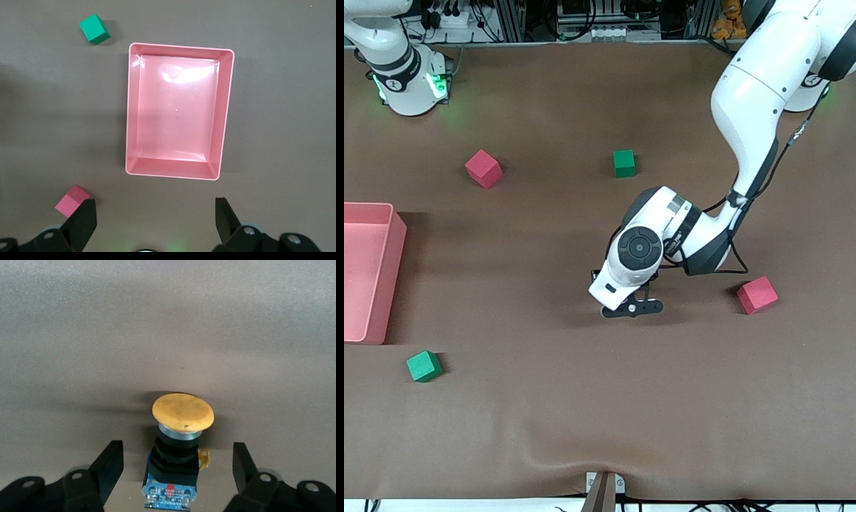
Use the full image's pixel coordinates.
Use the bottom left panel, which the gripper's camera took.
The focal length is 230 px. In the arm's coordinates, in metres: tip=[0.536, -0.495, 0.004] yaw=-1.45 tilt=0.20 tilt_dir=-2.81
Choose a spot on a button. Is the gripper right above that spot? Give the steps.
Button: pixel (179, 454)
Going straight down, the gripper lands at: (178, 458)
Offset right in the image ≈ 0.002 m
Offset up in the image ≈ 0.017 m
Image right, in the arm's axes = (cos(yaw), sin(yaw)) = (cos(-1.45), sin(-1.45)) = (0.121, -0.993)
Image up, in the arm's axes = (-sin(yaw), cos(yaw)) = (0.993, 0.121)
Move = offset right · image right + offset up · image up = 0.002 · (0.121, -0.993) + 0.017 · (0.993, 0.121) = (0.017, 0.000) m
Target = tip + move = (0.536, -0.495) + (0.017, 0.000) = (0.553, -0.495) m
Distance to move = √(0.017² + 0.000²) = 0.017 m
Lined up (within 0.02 m)? 0.017 < 0.02, so yes
